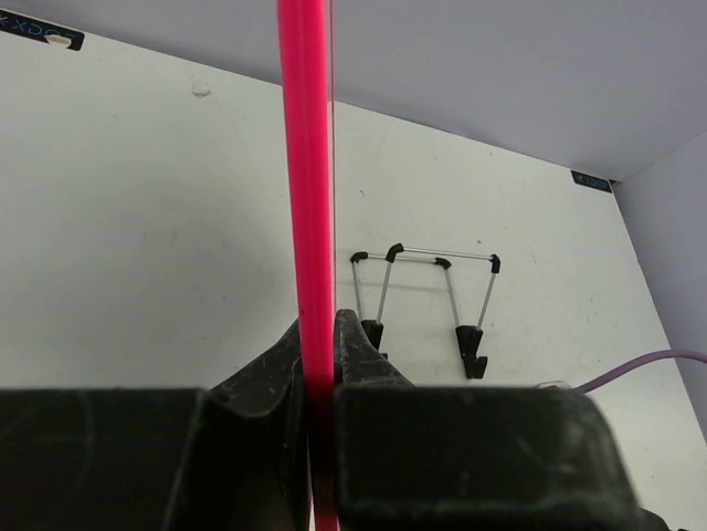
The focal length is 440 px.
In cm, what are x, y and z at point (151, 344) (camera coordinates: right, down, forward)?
(-20.1, 7.8, 44.8)

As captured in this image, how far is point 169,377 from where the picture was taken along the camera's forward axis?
1.446ft

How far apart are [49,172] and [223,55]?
0.963ft

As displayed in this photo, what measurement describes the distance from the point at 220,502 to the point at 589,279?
2.763 feet

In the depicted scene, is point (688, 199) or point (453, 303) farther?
point (688, 199)

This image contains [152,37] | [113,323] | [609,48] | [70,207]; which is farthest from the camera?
[609,48]

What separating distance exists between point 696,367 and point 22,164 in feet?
3.47

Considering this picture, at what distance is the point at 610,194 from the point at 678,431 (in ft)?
1.54

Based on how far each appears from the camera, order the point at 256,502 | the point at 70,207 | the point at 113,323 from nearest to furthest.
the point at 256,502, the point at 113,323, the point at 70,207

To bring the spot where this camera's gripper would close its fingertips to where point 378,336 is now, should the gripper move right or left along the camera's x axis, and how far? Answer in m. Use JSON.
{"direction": "right", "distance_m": 0.045}

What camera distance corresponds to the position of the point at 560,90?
70.5 centimetres

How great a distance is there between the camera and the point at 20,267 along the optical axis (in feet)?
1.41

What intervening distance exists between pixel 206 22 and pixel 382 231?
372 millimetres

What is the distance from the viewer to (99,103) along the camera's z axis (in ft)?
1.77

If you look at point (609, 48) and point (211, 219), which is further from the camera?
point (609, 48)

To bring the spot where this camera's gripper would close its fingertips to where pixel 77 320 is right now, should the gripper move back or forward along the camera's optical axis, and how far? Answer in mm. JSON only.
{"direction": "forward", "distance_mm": 281}

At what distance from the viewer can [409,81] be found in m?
0.68

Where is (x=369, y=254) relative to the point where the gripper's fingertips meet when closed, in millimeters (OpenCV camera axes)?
(39, -37, 450)

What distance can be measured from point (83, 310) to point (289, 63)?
45.7cm

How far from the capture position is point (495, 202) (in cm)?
74.8

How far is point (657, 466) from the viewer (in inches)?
25.29

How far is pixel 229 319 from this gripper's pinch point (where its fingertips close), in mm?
365

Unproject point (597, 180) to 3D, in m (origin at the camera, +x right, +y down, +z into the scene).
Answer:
(0.529, -0.186, 0.904)

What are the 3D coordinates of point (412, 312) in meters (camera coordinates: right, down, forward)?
(0.091, 0.058, 0.588)

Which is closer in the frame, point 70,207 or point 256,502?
point 256,502

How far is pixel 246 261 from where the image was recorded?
20.74 inches

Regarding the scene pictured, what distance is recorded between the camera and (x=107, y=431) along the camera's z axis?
0.106ft
